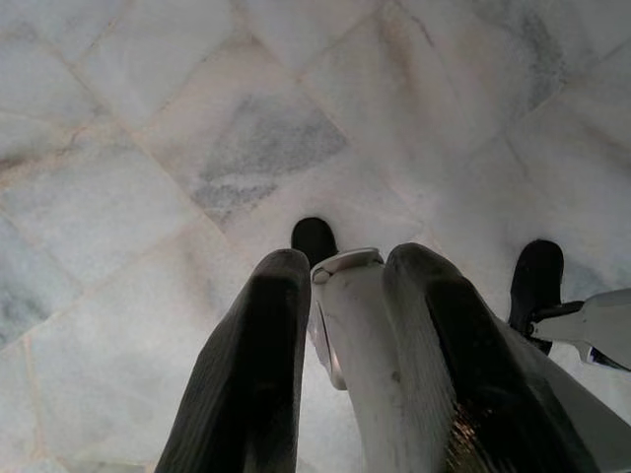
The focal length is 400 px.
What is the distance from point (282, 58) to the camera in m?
0.638

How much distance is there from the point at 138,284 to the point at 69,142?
0.831 feet

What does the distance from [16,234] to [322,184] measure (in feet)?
1.654

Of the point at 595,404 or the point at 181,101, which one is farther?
the point at 181,101

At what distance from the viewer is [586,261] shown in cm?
65.1

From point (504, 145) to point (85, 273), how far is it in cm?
71.0

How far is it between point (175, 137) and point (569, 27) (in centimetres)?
65.8

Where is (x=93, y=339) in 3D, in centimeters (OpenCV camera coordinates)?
(-36.9, 17.0, 65.6)

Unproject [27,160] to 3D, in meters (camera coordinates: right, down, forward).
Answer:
(-0.469, -0.122, 0.644)

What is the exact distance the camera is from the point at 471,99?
64.2 centimetres

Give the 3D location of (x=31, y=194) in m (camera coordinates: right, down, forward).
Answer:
(-0.464, -0.067, 0.646)

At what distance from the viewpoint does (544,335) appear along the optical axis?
1.830ft

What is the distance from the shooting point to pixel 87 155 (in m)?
0.642

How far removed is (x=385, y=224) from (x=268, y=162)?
8.30 inches

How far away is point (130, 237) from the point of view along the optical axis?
2.125 feet

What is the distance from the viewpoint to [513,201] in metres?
0.647

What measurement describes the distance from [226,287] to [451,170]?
0.408 meters

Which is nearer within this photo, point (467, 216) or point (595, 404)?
point (595, 404)

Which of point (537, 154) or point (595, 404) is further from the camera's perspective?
point (537, 154)

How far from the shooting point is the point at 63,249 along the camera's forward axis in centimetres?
65.0

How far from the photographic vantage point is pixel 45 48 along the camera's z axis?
63.9 centimetres
